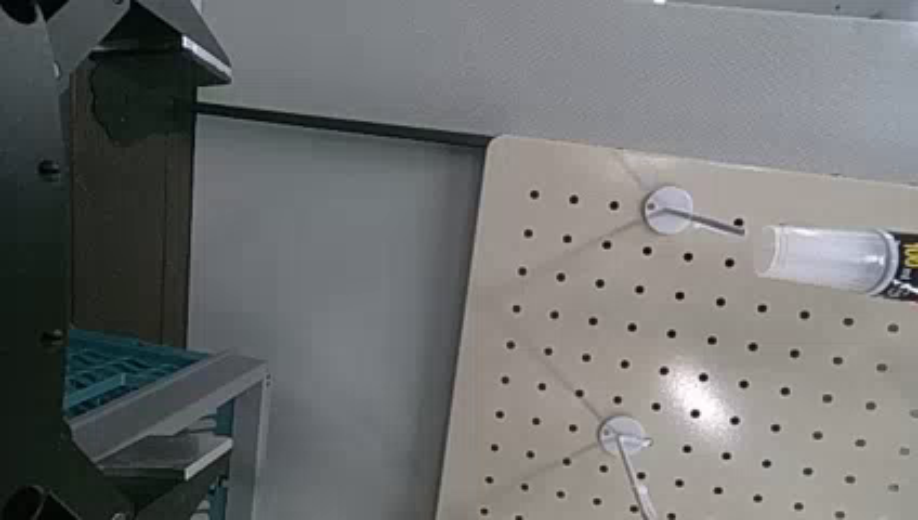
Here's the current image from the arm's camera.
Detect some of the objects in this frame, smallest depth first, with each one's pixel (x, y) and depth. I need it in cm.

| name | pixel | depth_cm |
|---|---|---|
| teal plastic basket | [102, 369] | 26.2 |
| white pegboard hook | [670, 211] | 33.1 |
| beige pegboard | [765, 399] | 34.3 |
| white pegboard hook | [622, 436] | 35.9 |

